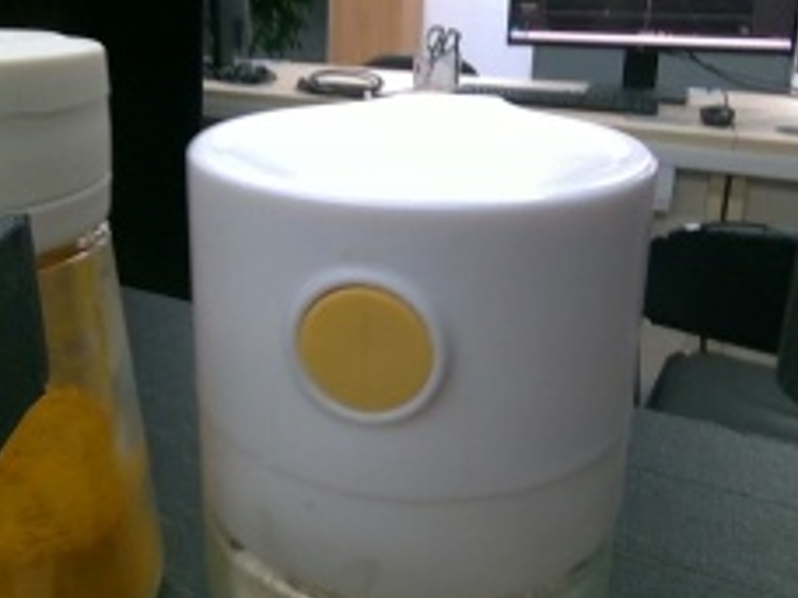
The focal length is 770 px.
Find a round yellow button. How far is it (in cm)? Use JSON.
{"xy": [418, 344], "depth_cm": 8.8}
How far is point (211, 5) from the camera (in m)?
2.050
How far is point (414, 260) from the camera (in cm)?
8.7
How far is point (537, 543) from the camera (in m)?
0.097
